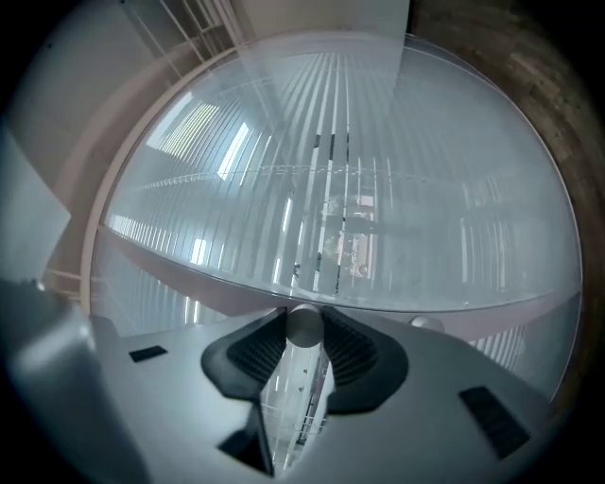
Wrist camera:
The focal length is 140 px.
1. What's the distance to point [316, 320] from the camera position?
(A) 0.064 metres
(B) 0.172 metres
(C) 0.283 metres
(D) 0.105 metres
(D) 0.105 metres
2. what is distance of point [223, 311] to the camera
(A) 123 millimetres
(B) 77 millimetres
(A) 123 millimetres
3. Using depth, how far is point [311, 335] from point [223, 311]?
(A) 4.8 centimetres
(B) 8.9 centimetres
(B) 8.9 centimetres
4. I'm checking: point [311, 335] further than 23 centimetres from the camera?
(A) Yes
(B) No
(B) No
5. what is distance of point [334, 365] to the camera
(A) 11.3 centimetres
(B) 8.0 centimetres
(B) 8.0 centimetres
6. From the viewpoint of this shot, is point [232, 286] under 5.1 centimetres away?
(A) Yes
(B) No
(B) No
